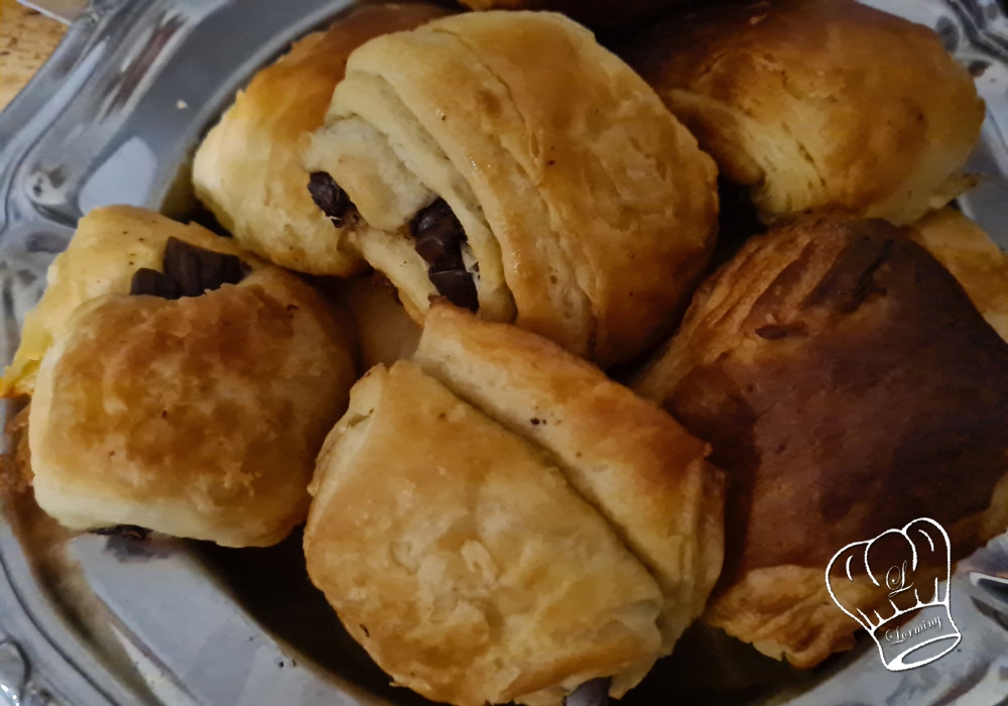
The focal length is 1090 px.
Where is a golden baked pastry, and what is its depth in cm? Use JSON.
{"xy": [519, 181], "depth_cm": 19.9}
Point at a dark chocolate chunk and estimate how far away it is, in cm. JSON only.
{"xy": [189, 271], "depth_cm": 23.8}
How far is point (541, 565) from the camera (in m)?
0.183
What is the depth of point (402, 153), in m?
0.208
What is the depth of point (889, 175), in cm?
22.0
